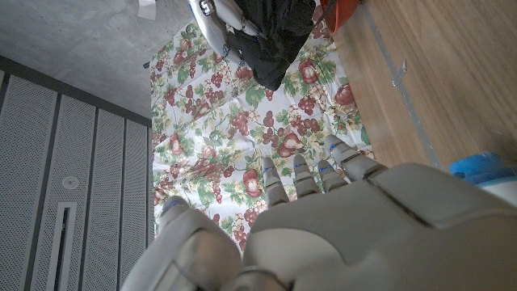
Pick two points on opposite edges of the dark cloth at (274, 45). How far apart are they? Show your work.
True span ≈ 13.6 cm
Edges: (238, 45), (302, 45)
Apparent span = 302 − 238 = 64 px
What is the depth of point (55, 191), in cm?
101.3
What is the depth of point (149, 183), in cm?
148.2
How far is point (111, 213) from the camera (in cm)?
120.1
